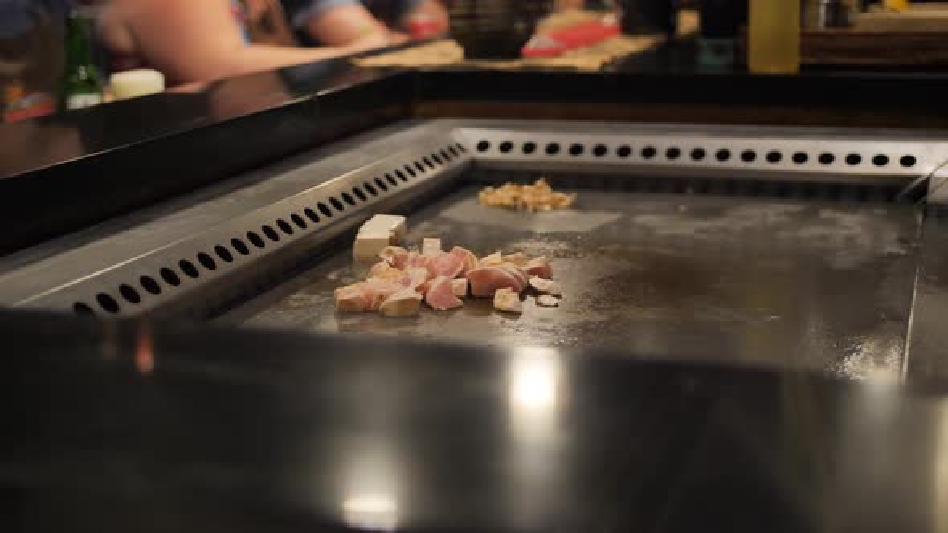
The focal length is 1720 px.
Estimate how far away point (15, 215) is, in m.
1.691
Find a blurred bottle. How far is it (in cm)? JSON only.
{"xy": [79, 68], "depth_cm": 332.2}
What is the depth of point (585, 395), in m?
1.107
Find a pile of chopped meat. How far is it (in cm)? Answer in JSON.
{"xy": [447, 281], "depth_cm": 176.9}
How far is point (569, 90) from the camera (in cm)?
248.6
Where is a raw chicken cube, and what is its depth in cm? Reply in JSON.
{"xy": [494, 281], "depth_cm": 178.0}
